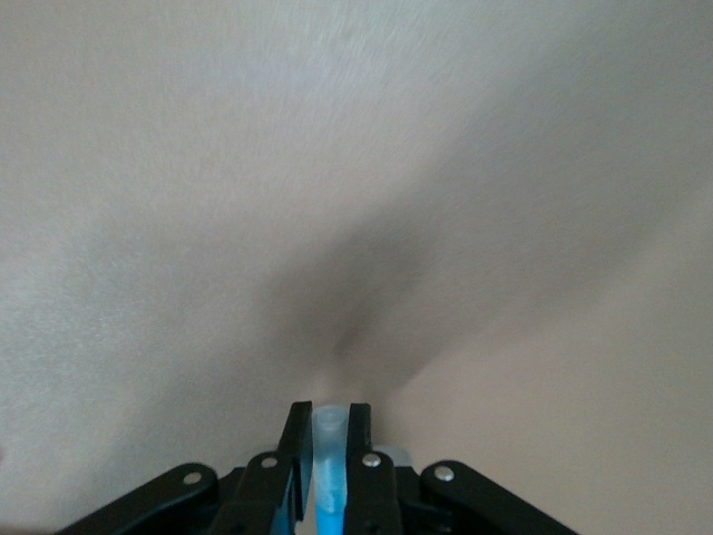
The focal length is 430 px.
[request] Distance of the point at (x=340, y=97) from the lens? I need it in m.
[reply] about 0.153 m
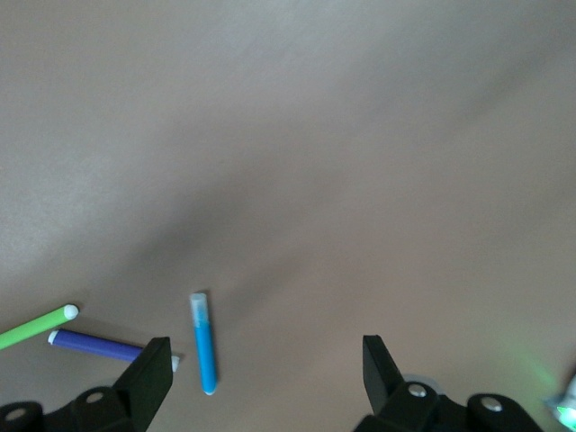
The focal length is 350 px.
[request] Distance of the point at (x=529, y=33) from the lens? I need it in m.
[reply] about 0.293 m
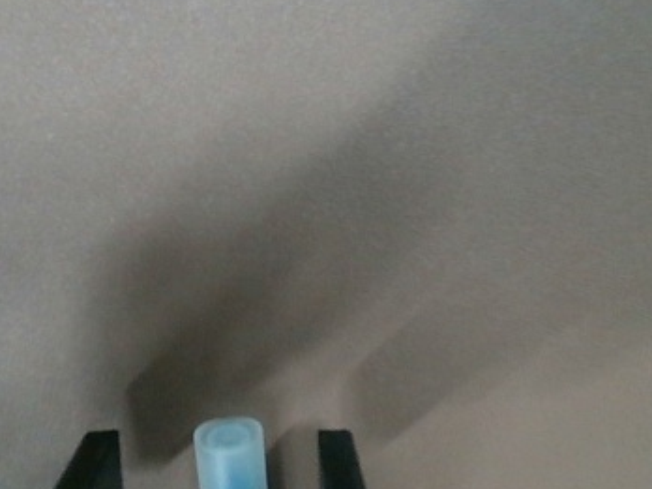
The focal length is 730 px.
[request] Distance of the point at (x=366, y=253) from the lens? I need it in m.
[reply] about 0.162 m
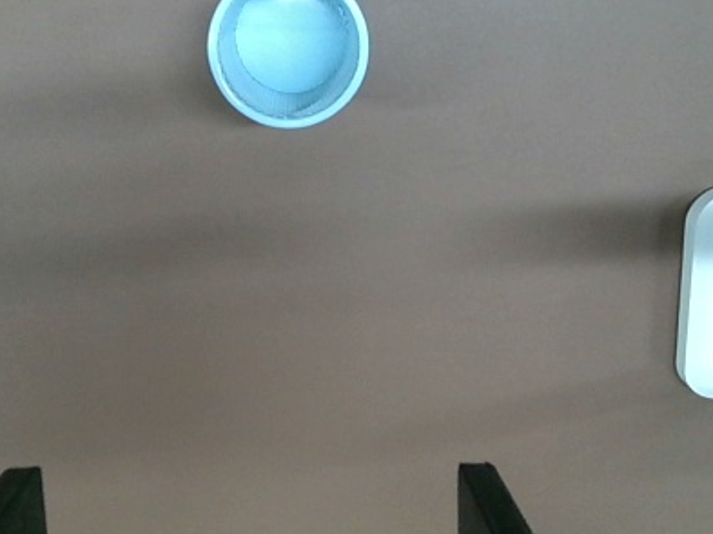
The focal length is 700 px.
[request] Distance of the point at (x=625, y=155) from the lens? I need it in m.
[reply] about 0.517 m
